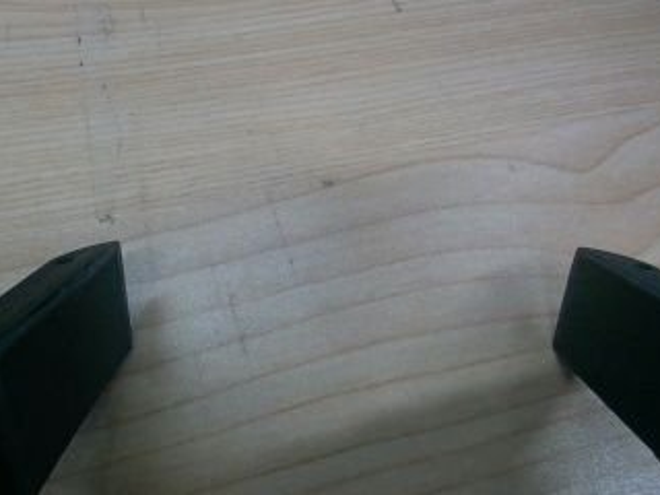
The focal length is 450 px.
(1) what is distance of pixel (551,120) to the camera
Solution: 12.8 centimetres
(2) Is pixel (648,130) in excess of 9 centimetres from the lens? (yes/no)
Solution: yes
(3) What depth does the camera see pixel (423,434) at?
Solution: 9.1 centimetres
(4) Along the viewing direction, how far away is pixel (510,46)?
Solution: 14.0 centimetres
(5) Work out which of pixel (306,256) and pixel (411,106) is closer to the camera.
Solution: pixel (306,256)
